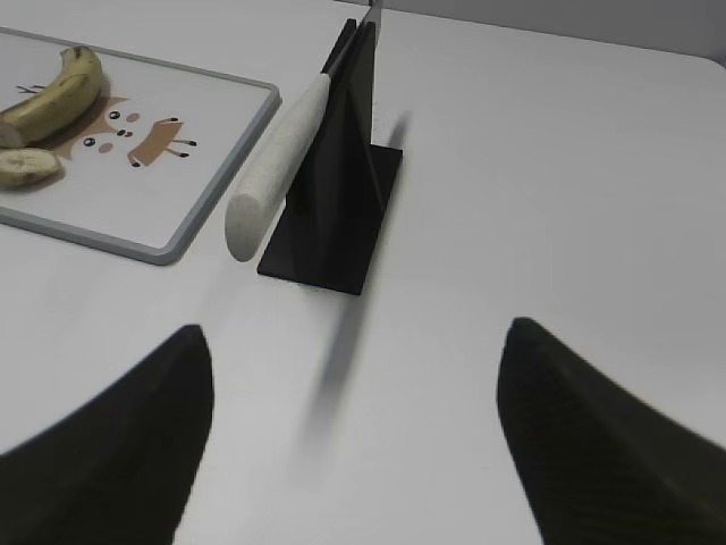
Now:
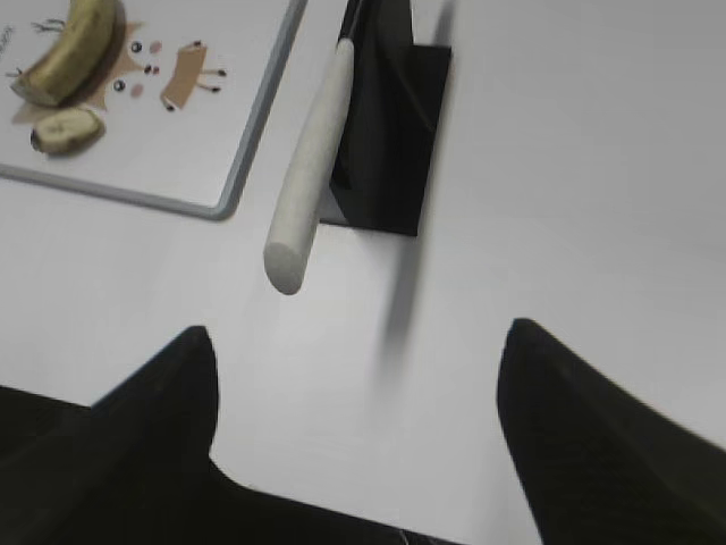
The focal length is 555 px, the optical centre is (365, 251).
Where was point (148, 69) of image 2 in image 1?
[121, 133]
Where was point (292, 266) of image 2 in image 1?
[254, 221]
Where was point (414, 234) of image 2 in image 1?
[358, 293]
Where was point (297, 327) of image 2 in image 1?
[227, 368]
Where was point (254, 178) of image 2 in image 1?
[207, 230]
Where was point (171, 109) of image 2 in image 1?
[137, 166]
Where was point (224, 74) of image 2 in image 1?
[194, 144]
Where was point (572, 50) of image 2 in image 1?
[507, 165]
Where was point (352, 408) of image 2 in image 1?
[275, 456]
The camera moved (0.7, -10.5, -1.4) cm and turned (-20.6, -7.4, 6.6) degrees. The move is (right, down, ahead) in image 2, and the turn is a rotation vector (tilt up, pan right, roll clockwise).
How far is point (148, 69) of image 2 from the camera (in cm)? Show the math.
Same point in image 1: (121, 133)
Lens distortion: small
Without the rotation = (121, 133) rotated by (20.6, 7.4, -6.6) degrees = (150, -60)
Disparity in y = -60 - 69 = -129 px
Pixels from centre = -60 - 251 = -311 px
Depth = (focal length · move down - pixels from centre · move ahead) / disparity = (555 · (-10.5) - (-311) · (-1.4)) / (-129) = (-5827.5 - 435.4) / (-129) = -6262.9 / (-129) = 48.5 cm
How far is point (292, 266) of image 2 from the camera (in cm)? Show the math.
Same point in image 1: (254, 221)
Lens distortion: small
Without the rotation = (254, 221) rotated by (20.6, 7.4, -6.6) degrees = (306, 21)
Disparity in y = 21 - 266 = -245 px
Pixels from centre = 21 - 251 = -230 px
Depth = (focal length · move down - pixels from centre · move ahead) / disparity = (555 · (-10.5) - (-230) · (-1.4)) / (-245) = (-5827.5 - 322) / (-245) = -6149.5 / (-245) = 25.1 cm
